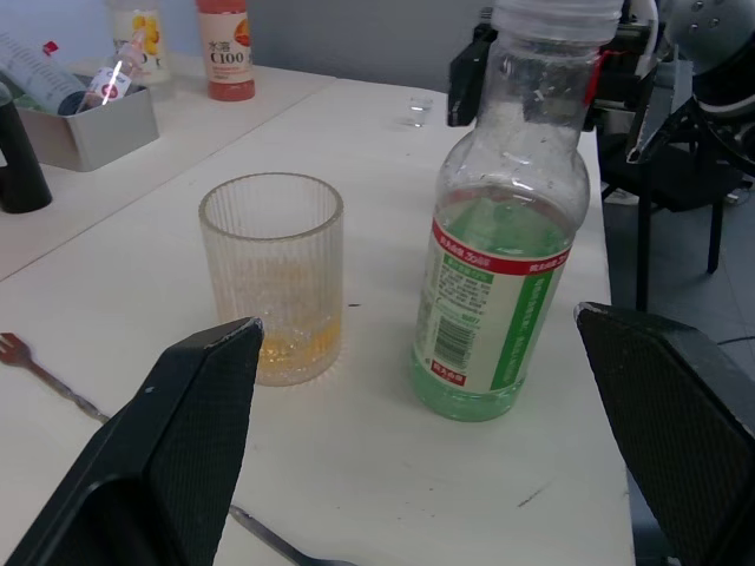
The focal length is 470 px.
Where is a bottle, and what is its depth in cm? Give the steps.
Pixel: (512, 201)
Edge pixels: (438, 193), (584, 217)
Span in pixels = sqrt((584 - 438)**2 + (217 - 193)**2) = 148 px
Actual span ~ 6.0 cm
Distance from the camera = focal length * actual span / span in pixels = 470 * 6.0 / 148 = 19.1 cm
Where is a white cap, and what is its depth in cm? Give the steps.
Pixel: (557, 20)
Edge pixels: (492, 22), (617, 22)
Span in pixels = 617 - 492 = 125 px
Actual span ~ 4.0 cm
Distance from the camera = focal length * actual span / span in pixels = 470 * 4.0 / 125 = 15.0 cm
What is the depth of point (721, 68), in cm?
27.8
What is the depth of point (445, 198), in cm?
19.3
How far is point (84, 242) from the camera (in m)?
0.359
